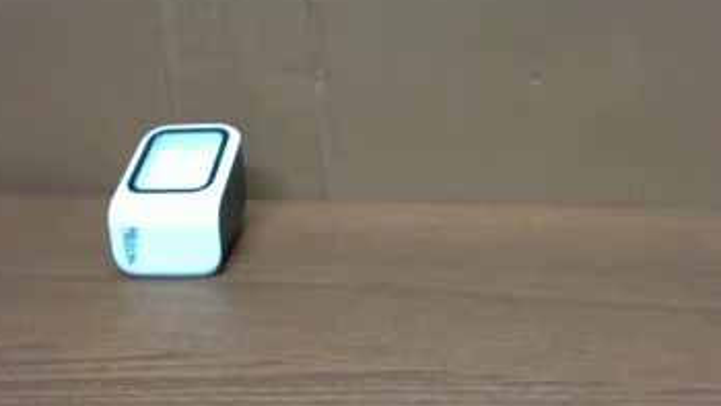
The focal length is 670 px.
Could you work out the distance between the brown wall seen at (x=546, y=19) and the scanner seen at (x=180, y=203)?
around 32.9 cm
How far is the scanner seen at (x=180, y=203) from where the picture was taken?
around 51.3 cm
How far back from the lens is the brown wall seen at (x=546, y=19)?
around 54.8 cm
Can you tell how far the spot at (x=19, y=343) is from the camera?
around 46.1 cm
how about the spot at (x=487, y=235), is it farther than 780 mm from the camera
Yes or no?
no
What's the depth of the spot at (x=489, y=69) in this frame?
around 57.3 cm
